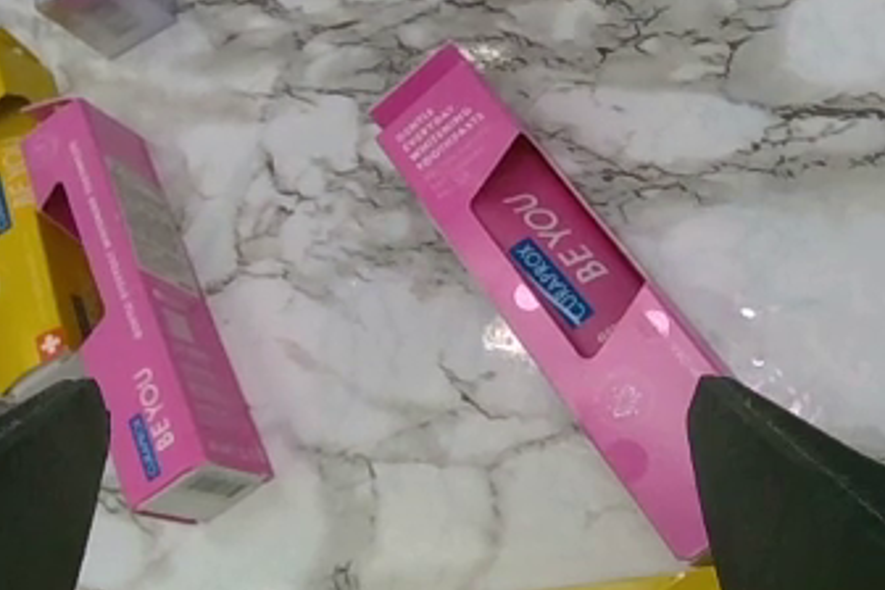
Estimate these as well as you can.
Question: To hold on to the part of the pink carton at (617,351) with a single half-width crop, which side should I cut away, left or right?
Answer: left

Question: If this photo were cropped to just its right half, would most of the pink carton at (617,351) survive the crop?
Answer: yes

